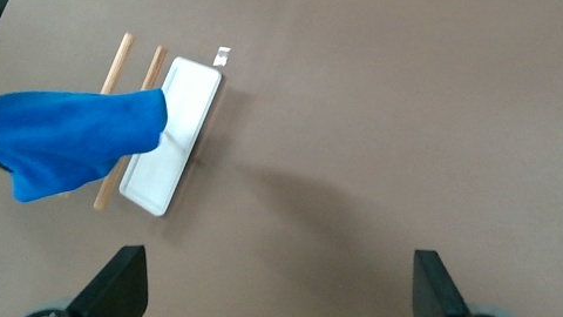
**Question:** Say how far the tool tip is from the towel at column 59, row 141. [inches]
**Answer:** 13.1 inches.

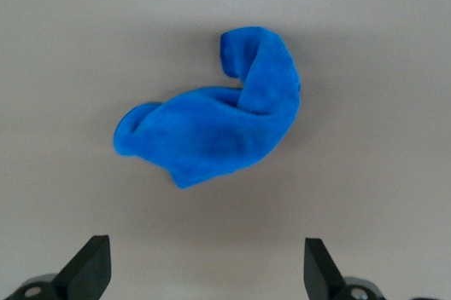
**Question:** Say how far the tool tip is from the towel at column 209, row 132. [inches]
**Answer:** 7.6 inches.

